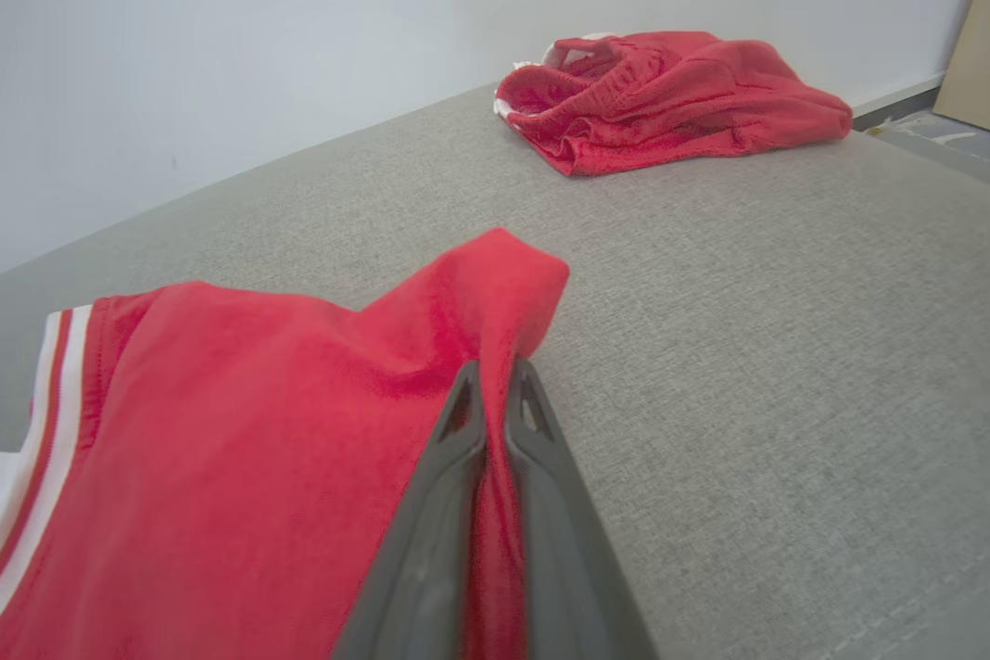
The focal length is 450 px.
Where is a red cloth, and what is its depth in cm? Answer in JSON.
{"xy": [666, 95], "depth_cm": 23.1}
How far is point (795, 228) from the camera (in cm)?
19.9
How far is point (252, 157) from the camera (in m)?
0.550
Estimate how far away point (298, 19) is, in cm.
48.9
